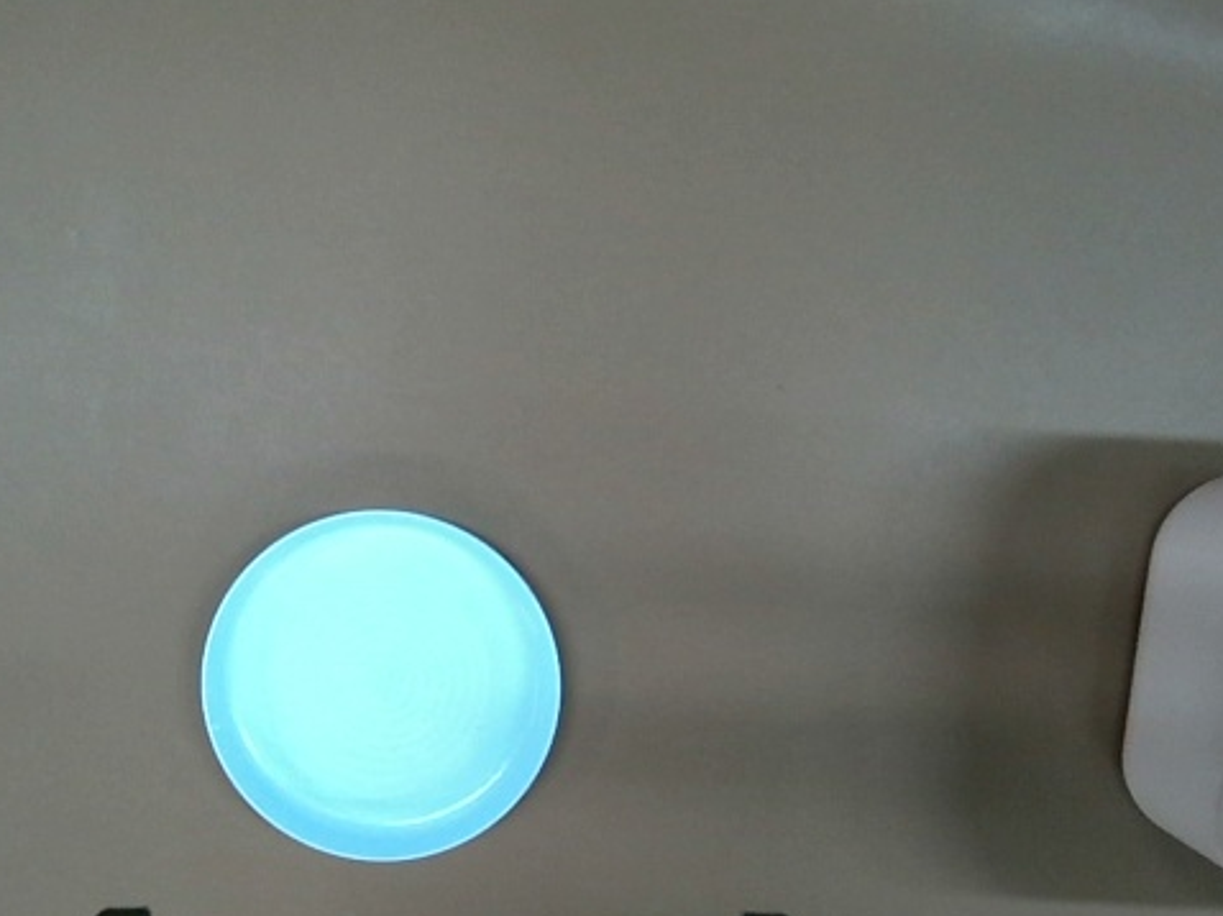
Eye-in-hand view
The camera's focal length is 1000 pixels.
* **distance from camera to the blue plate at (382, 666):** 53 centimeters.
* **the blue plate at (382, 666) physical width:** 18 centimeters.
